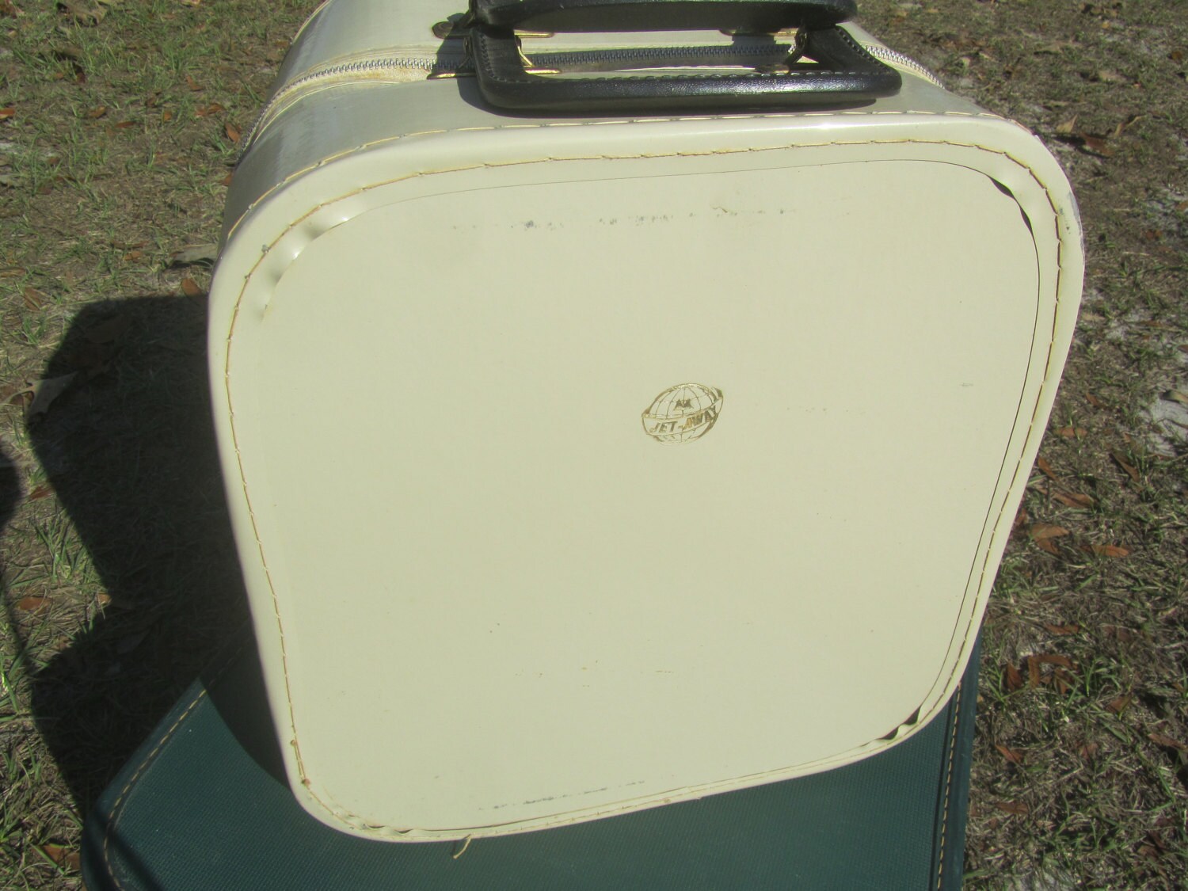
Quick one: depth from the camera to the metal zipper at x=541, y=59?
51.5 centimeters
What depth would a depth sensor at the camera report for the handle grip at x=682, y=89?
46.3 centimeters
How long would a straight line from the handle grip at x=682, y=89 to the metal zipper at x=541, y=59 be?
7.8 centimeters
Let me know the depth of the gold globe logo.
51.4 centimeters
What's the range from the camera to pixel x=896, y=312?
50.6 centimeters
